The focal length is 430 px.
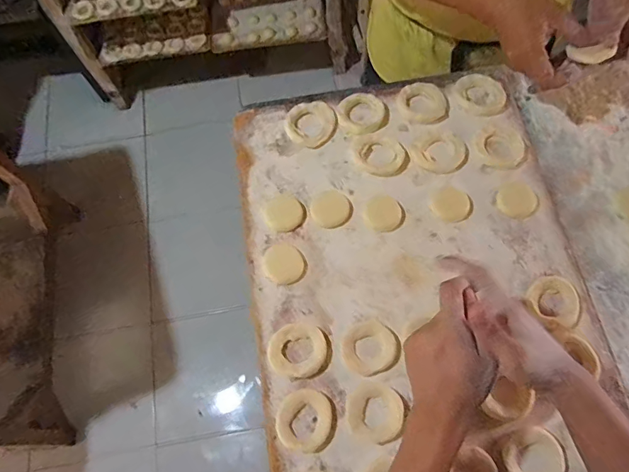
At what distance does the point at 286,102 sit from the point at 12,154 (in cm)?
164.9

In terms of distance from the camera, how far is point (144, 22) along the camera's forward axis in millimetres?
1741

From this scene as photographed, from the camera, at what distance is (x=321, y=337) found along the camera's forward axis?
53.0 cm

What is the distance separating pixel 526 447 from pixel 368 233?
0.317 metres

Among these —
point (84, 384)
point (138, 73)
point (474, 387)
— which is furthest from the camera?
point (138, 73)

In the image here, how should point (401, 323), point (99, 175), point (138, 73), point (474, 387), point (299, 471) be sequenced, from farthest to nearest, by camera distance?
1. point (138, 73)
2. point (99, 175)
3. point (401, 323)
4. point (299, 471)
5. point (474, 387)

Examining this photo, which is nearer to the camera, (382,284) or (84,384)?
(382,284)

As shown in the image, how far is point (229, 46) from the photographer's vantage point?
1.699 metres

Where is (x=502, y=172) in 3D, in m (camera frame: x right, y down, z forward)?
(0.264, -0.087, 0.604)

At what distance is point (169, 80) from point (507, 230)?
5.942 ft

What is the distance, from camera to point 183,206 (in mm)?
2171

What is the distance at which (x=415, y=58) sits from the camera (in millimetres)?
801

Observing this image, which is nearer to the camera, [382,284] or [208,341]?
[382,284]

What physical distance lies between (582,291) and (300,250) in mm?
368

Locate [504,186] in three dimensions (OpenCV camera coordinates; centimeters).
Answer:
(26.3, -6.7, 59.4)

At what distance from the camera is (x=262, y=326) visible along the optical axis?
0.544 meters

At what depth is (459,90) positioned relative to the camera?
66.5 cm

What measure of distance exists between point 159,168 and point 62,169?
57.0 centimetres

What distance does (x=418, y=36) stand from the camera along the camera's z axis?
0.778 meters

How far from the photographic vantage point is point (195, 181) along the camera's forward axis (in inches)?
85.93

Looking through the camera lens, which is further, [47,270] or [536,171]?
[47,270]

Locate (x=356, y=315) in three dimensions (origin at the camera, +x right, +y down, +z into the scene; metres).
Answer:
(0.054, 0.102, 0.539)

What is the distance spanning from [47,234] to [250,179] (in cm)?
117.7
